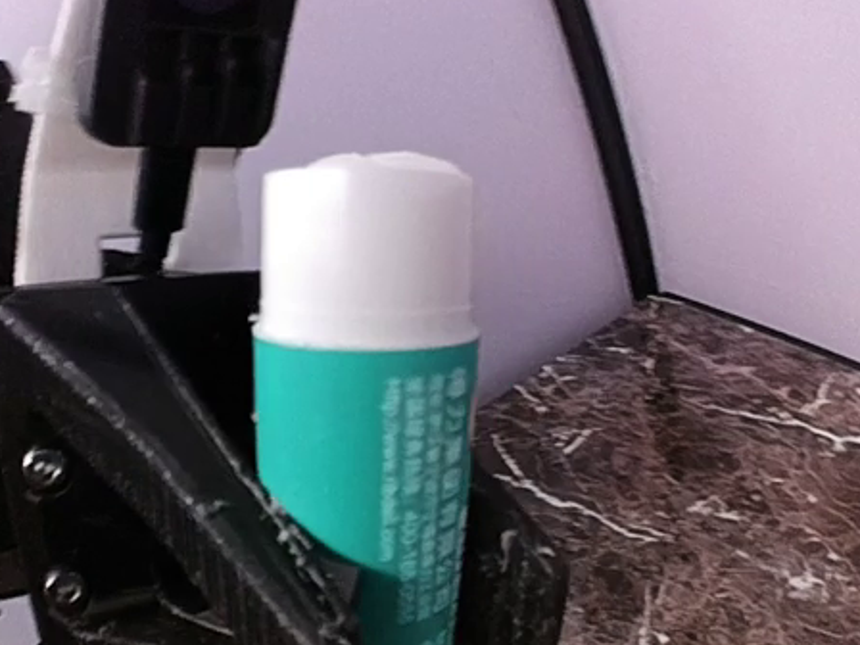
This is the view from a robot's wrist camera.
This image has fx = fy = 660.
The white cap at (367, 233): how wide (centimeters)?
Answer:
I'd say 2.0 centimeters.
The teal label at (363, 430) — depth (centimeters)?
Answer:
The depth is 6.1 centimeters.
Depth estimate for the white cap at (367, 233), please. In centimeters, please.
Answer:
I'd estimate 5.8 centimeters.
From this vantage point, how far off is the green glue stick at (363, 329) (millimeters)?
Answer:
It's about 60 millimeters away.
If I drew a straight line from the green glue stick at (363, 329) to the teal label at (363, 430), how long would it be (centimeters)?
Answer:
They're about 0.9 centimeters apart.
